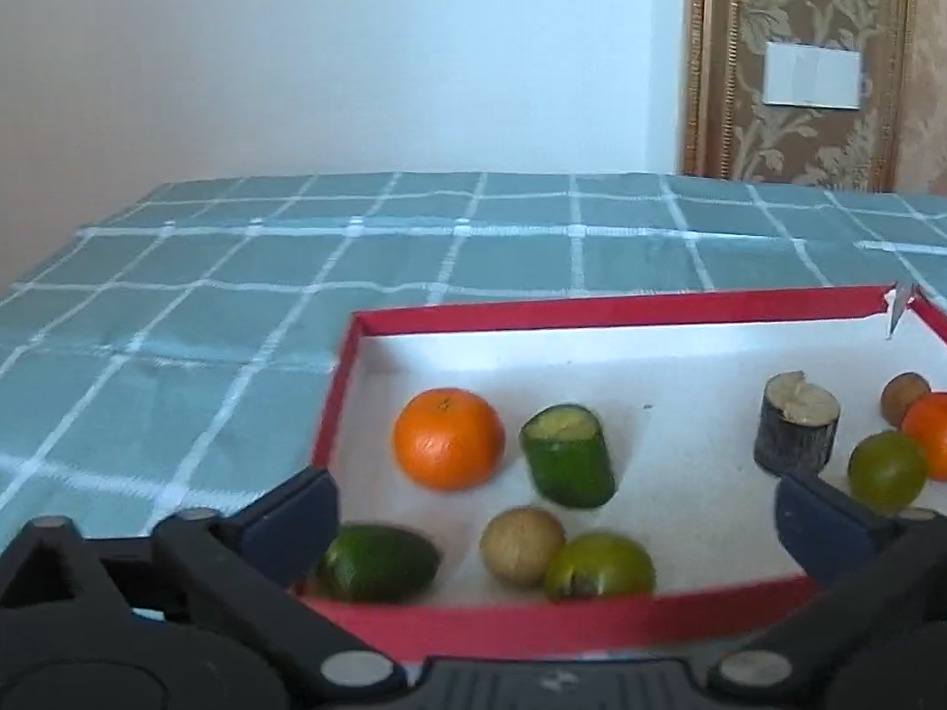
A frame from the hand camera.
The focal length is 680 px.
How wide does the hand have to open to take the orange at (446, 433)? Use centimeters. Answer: 4.3 centimeters
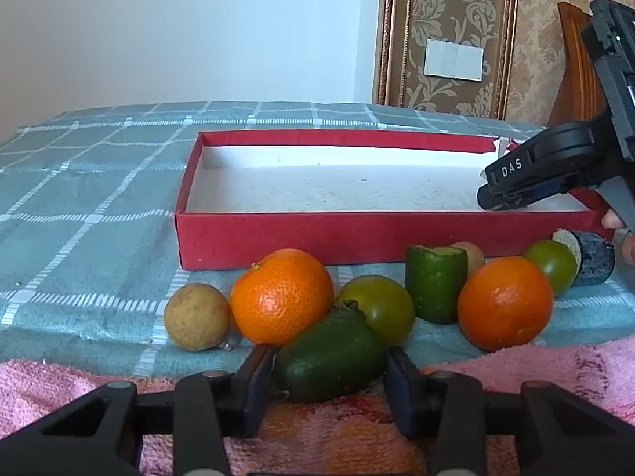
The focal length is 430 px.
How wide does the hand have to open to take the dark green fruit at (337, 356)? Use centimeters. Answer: 3.6 centimeters
